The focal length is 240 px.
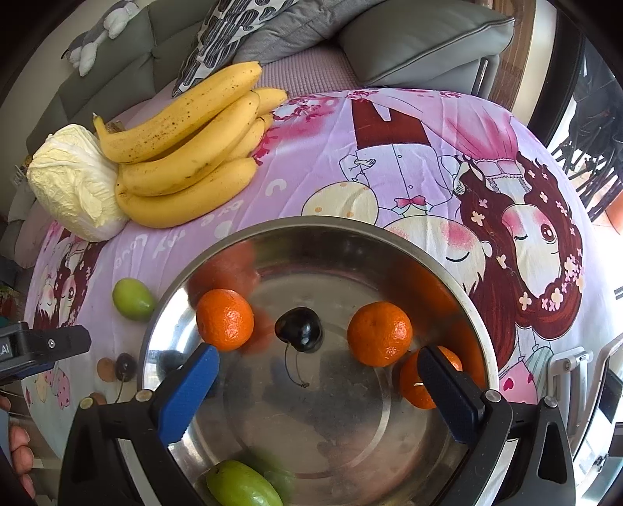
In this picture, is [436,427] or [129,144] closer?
[436,427]

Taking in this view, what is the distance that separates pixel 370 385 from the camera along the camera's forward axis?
0.138m

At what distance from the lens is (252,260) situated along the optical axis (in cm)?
16.4

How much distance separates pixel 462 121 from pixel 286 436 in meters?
0.370

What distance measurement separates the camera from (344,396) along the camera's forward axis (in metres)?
0.138

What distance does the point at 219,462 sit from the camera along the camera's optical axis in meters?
0.126

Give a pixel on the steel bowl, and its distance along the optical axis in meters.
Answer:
(457, 291), 0.119 meters

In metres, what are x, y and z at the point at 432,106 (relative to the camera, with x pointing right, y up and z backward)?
(0.153, 0.223, -0.230)

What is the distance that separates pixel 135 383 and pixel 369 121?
0.367 meters

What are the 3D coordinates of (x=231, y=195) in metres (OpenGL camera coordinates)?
(-0.082, 0.077, -0.212)

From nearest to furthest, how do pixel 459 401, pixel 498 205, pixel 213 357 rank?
1. pixel 459 401
2. pixel 213 357
3. pixel 498 205

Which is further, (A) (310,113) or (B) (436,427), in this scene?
(A) (310,113)

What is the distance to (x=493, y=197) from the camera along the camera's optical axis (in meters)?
0.165

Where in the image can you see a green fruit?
(243, 485)

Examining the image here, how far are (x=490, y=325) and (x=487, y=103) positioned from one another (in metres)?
0.361

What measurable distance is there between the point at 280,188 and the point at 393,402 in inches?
7.66

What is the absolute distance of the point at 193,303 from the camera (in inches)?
6.23

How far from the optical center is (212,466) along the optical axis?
12.4cm

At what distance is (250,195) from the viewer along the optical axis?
0.695 feet
